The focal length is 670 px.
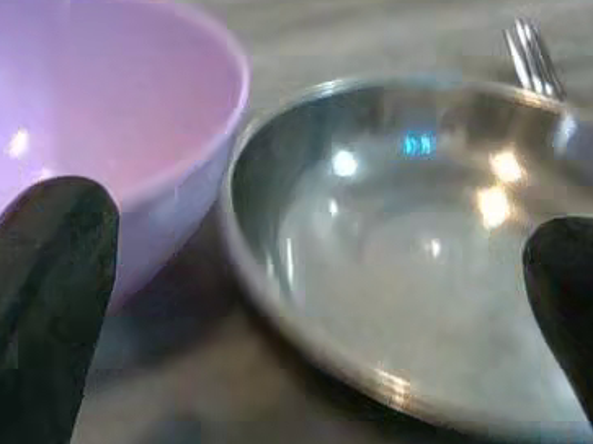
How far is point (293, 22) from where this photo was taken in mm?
357

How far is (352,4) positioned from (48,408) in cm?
35.0

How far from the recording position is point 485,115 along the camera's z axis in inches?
9.55

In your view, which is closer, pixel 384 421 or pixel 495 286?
pixel 384 421

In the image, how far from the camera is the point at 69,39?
0.21 meters

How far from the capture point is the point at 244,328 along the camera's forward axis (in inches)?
7.13

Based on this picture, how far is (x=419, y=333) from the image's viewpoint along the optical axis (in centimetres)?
18.3

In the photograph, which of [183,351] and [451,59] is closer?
[183,351]

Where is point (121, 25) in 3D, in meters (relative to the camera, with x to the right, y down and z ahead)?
(-0.055, -0.062, 0.207)

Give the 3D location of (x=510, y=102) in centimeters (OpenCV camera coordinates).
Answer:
(7.8, -4.4, 24.2)

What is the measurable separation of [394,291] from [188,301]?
0.06 m

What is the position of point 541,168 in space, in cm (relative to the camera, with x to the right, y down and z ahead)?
(8.7, -1.9, 23.6)

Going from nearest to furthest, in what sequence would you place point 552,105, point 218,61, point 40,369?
point 40,369
point 218,61
point 552,105

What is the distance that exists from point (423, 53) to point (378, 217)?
152 mm

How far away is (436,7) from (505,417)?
30.6 centimetres

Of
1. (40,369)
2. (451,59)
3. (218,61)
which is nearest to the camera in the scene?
(40,369)

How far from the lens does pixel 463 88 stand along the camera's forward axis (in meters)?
0.24

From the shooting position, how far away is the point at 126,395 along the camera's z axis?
0.16 m

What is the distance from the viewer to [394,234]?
8.41 inches

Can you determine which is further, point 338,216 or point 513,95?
point 513,95

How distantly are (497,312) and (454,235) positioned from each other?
0.107 feet

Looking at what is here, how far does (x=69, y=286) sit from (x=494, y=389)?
124mm

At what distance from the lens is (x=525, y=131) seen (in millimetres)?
240
